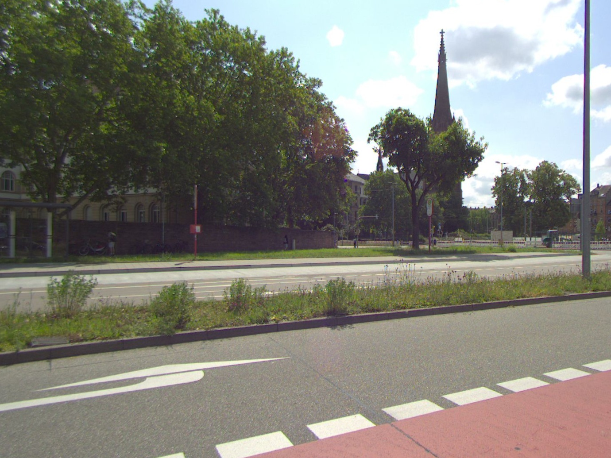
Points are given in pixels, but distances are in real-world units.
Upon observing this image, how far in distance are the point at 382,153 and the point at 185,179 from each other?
1478cm

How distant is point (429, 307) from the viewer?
7.64 metres

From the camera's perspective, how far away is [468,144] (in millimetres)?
32493

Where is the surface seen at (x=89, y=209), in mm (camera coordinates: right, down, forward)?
(-26615, -2290, 56611)

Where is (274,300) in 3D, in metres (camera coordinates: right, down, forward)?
(-0.50, 1.14, 7.28)

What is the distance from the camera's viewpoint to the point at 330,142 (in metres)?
48.3

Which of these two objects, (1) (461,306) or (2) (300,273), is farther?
(2) (300,273)

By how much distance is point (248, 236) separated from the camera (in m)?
42.9

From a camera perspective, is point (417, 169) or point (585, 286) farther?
point (417, 169)

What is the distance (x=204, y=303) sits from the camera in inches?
299

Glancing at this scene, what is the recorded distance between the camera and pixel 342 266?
65.1 ft

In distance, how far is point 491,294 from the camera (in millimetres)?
8831

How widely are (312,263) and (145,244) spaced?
17758 millimetres

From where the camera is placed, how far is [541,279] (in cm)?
977

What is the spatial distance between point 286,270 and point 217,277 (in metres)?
3.37

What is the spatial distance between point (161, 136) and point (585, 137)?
2352 cm

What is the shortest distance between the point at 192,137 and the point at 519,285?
24.3 m

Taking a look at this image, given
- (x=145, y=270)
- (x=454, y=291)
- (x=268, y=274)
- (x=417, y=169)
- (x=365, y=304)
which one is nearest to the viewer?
(x=365, y=304)

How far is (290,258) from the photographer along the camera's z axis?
21959 millimetres

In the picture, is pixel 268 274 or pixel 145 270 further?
pixel 145 270

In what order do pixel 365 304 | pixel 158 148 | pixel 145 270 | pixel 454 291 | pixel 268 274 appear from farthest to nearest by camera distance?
1. pixel 158 148
2. pixel 145 270
3. pixel 268 274
4. pixel 454 291
5. pixel 365 304

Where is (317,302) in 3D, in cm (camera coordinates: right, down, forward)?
(22, 122, 752)

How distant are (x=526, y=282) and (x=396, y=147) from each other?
25297 mm
